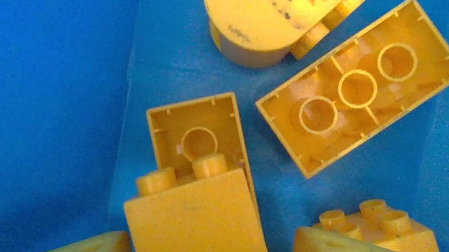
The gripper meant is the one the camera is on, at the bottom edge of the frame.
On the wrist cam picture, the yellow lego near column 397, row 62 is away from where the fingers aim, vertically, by 0.04 metres up.
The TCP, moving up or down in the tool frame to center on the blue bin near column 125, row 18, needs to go 0.06 metres up.
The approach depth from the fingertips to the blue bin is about 0.06 metres.
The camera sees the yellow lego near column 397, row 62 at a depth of 0.11 metres.
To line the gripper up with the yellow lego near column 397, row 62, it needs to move 0.06 metres right.
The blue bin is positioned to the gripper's left.
